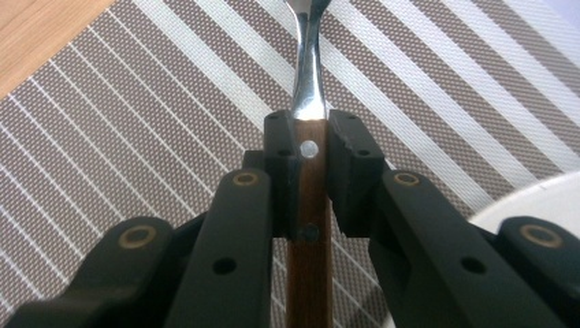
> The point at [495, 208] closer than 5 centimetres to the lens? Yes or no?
no
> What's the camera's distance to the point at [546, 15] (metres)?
0.150 metres.
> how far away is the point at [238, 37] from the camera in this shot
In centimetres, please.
Its depth is about 15.0 centimetres.
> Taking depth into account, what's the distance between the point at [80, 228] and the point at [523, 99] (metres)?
Somewhere around 0.228 metres.
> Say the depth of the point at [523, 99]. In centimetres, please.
That's 14.7 centimetres.
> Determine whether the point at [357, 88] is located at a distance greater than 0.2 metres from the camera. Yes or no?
no
